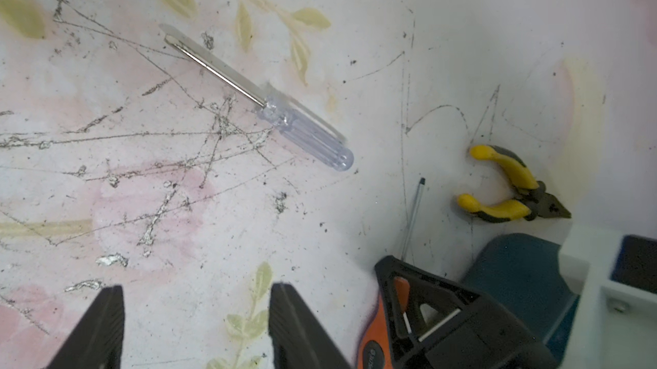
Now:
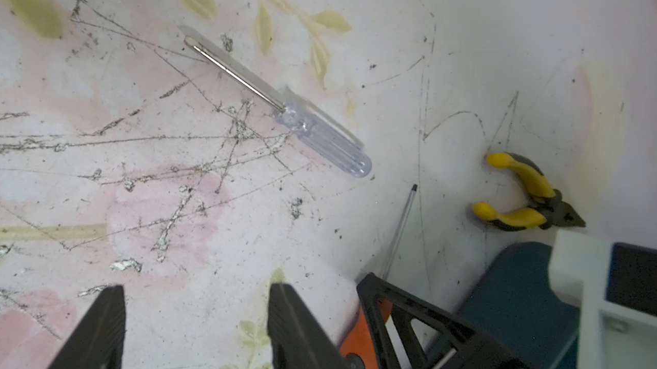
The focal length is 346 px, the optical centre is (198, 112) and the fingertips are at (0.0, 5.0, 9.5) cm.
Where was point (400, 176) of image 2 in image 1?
[383, 169]
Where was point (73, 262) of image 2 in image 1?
[59, 257]
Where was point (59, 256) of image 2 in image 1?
[46, 252]
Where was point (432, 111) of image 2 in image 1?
[413, 105]
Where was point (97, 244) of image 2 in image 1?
[83, 239]
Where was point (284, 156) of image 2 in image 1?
[267, 150]
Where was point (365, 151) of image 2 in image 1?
[348, 145]
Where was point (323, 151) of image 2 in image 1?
[305, 146]
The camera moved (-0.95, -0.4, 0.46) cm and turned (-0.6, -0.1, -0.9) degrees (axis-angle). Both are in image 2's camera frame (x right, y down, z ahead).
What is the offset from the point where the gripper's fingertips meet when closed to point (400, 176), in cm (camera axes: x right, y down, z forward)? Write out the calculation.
In image 1: (383, 169)
Lens distortion: small
Corrected for the turn = (383, 169) rotated by (0.6, 0.1, 0.9) degrees = (383, 168)
Disparity in x = 383 - 400 = -17 px
Pixels from centre = 383 - 198 = 185 px
Depth = (focal length × move right - pixels from centre × move ahead) / disparity = (346 × (-0.95) - 185 × 0.46) / (-17) = (-328.7 - 85.1) / (-17) = -413.8 / (-17) = 24.3 cm
Right of the camera ≈ 14.2 cm
Down from the camera ≈ 4.2 cm
Offset = (right, down, depth) - fingertips = (14.2, 4.2, 24.3) - (0.0, 5.0, 9.5) = (14.2, -0.8, 14.8) cm
Between the fingers? no
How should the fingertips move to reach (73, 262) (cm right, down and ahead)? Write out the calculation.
In image 1: (59, 257)
Lens distortion: small
Corrected for the turn = (59, 257) rotated by (0.6, 0.1, 0.9) degrees = (58, 250)
Disparity in x = 58 - 73 = -15 px
Pixels from centre = 58 - 198 = -140 px
Depth = (focal length × move right - pixels from centre × move ahead) / disparity = (346 × (-0.95) - (-140) × 0.46) / (-15) = (-328.7 - (-64.4)) / (-15) = -264.3 / (-15) = 17.6 cm
Right of the camera ≈ -6.4 cm
Down from the camera ≈ 7.2 cm
Offset = (right, down, depth) - fingertips = (-6.4, 7.2, 17.6) - (0.0, 5.0, 9.5) = (-6.4, 2.2, 8.1) cm
Between the fingers? no
